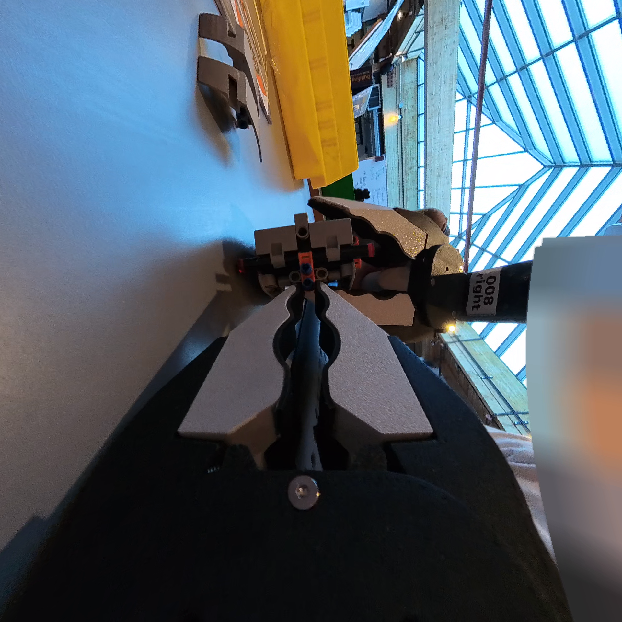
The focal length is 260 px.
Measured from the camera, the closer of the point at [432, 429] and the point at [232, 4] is the point at [432, 429].
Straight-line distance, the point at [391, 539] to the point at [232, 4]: 332mm.
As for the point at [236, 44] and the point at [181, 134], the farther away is the point at [236, 44].
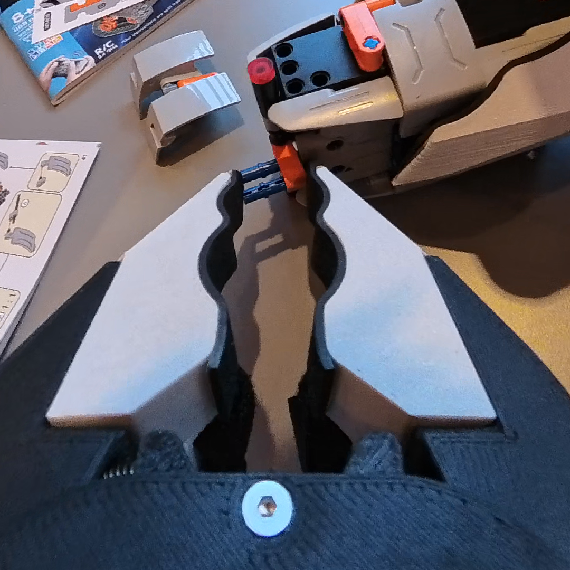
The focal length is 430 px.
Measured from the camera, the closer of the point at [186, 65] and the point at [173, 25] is the point at [186, 65].
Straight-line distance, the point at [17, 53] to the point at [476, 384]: 351mm.
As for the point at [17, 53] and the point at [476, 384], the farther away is the point at [17, 53].
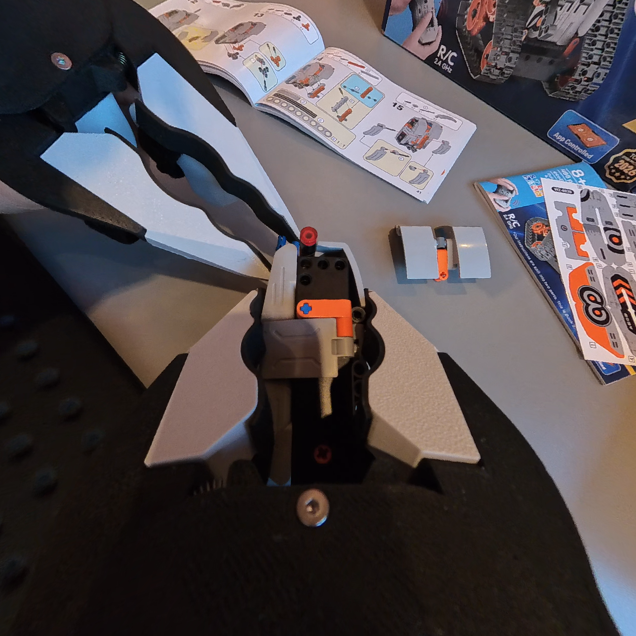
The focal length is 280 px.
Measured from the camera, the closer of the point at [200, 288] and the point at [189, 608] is the point at [189, 608].
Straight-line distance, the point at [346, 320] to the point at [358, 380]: 25mm.
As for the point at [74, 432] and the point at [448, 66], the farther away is the point at [448, 66].
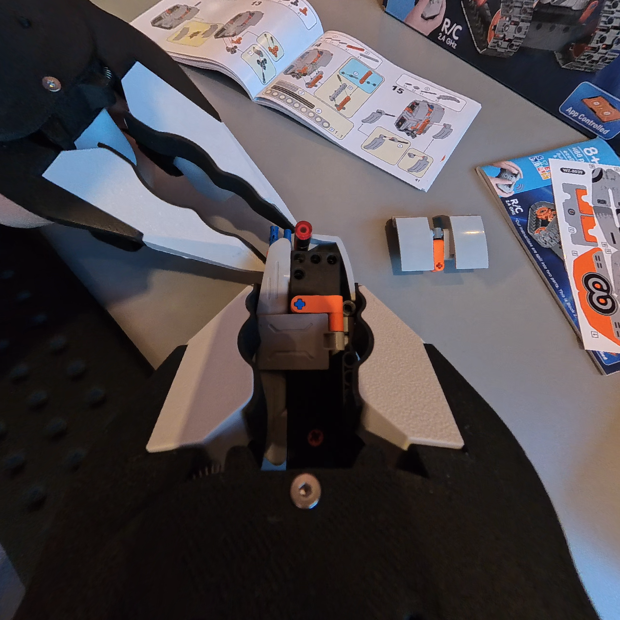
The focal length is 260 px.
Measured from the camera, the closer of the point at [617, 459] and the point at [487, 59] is the point at [617, 459].
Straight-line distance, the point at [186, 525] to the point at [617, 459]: 251mm.
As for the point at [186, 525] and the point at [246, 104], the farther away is the point at [246, 104].
